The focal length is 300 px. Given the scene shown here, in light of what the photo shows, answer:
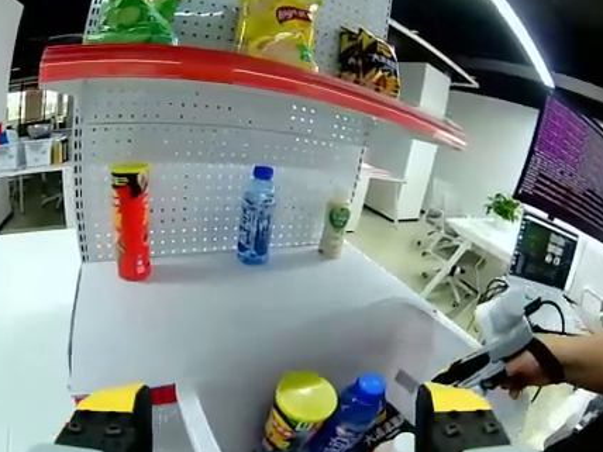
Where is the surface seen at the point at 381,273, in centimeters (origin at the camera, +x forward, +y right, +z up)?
(71.6, 19.9, -11.7)

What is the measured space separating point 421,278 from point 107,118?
9.766 ft

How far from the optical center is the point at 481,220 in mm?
2573

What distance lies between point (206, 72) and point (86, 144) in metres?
0.362

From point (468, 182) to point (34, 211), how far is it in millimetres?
6435

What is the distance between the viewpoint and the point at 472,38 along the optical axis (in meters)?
2.848

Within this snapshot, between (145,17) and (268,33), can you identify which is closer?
(145,17)

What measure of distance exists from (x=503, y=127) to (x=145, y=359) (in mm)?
5400

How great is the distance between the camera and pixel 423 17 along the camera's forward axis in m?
2.856

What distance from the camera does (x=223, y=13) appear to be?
1.546 ft

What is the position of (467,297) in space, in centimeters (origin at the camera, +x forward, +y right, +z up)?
(258.8, 167.3, -68.6)

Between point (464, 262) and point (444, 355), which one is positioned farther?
point (464, 262)

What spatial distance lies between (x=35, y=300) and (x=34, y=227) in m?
2.704

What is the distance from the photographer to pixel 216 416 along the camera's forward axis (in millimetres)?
294

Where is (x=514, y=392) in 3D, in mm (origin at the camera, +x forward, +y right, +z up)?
(279, 299, -217)

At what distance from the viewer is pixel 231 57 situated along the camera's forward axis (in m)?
0.268

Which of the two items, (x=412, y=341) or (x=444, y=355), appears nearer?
(x=444, y=355)

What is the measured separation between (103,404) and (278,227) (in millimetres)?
673

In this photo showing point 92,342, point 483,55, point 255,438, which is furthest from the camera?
point 483,55

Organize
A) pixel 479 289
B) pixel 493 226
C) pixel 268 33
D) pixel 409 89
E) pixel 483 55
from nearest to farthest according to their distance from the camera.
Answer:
pixel 268 33 → pixel 493 226 → pixel 479 289 → pixel 483 55 → pixel 409 89

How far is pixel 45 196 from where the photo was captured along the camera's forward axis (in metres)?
2.863

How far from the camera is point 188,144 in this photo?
0.556 meters

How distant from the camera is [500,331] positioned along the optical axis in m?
0.278
